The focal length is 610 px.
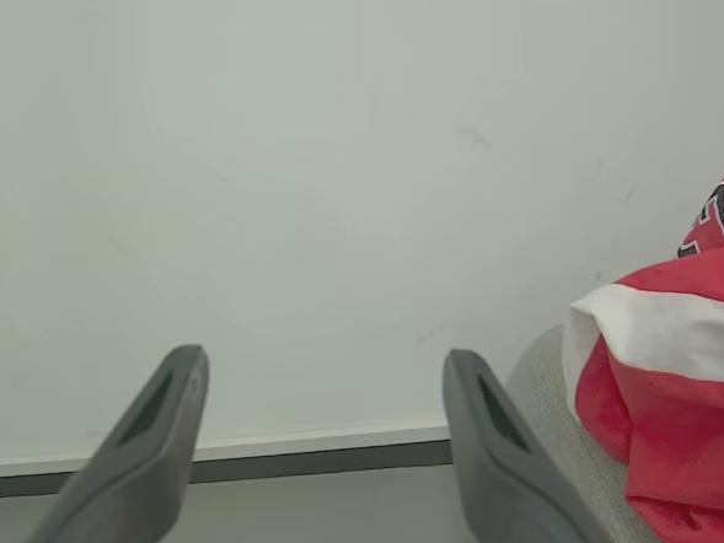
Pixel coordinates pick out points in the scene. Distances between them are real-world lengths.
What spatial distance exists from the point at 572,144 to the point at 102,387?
0.652 metres

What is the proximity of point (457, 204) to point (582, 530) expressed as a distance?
0.622 m

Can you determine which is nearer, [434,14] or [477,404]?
[477,404]

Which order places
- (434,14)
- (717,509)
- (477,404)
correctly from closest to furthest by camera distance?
(477,404) < (717,509) < (434,14)

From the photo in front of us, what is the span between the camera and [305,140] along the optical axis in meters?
0.658

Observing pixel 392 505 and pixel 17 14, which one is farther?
pixel 392 505

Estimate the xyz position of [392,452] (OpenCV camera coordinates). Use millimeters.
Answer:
(38, 248, 802)

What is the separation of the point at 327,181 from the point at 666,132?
357 millimetres

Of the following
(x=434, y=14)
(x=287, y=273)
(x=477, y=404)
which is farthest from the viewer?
(x=287, y=273)

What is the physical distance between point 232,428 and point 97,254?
289mm

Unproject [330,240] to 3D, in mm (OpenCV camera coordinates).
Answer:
(-41, -35, 698)

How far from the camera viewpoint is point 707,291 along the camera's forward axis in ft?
0.831

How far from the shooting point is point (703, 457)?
25.4 centimetres

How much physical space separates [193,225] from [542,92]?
404 mm

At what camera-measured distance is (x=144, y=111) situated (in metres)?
0.649

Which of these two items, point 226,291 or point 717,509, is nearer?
point 717,509

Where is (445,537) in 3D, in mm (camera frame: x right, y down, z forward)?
(98, 321, 698)

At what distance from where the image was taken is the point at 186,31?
0.620 m

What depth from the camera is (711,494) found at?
243 mm

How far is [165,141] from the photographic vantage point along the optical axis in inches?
26.00

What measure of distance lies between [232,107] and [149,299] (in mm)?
257

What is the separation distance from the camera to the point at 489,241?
0.694m

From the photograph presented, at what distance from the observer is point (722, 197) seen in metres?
0.302
